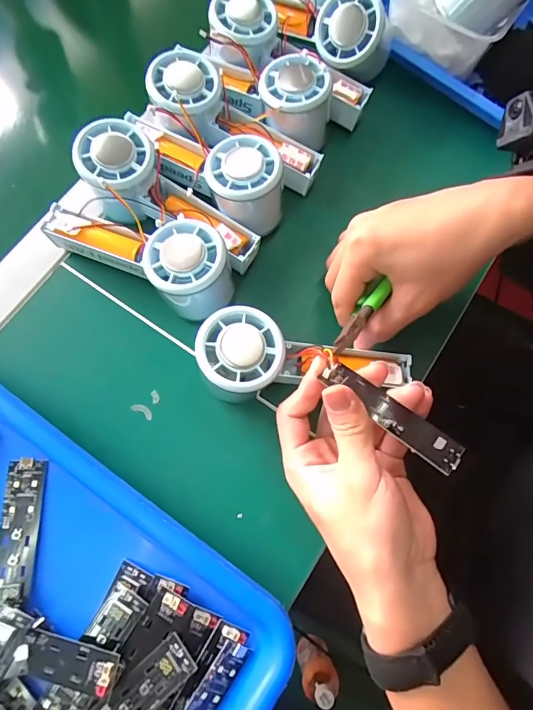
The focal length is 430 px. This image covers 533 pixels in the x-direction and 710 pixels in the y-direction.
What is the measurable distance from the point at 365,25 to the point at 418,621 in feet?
1.439

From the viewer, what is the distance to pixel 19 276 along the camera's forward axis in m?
0.359

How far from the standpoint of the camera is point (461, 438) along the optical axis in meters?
0.417

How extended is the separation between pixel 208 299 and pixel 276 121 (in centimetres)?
15.7

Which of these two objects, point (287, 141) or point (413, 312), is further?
point (287, 141)

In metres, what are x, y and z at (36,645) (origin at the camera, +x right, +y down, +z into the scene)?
(-0.136, 0.172, 0.252)

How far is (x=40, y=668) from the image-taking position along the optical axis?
24.9 cm

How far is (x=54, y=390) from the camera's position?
0.329 metres

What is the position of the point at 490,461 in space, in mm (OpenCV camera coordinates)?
(210, 100, 399)

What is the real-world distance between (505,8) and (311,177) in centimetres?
20.1

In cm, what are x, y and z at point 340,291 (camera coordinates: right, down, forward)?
(5.0, -4.3, 29.0)

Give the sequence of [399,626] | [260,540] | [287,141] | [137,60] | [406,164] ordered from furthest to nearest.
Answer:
[137,60]
[406,164]
[287,141]
[260,540]
[399,626]

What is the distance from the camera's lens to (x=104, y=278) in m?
0.350

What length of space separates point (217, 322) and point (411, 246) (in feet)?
0.428

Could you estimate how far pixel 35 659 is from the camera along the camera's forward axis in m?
0.250

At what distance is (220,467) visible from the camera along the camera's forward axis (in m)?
0.313

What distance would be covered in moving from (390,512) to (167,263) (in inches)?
8.27

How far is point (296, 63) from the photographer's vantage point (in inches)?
13.33

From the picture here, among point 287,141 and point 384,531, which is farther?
point 287,141

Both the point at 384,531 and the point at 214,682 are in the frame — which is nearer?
the point at 384,531

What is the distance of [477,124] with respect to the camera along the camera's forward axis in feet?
1.292

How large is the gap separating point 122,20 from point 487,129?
79.5cm

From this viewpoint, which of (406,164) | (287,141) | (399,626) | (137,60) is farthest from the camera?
(137,60)
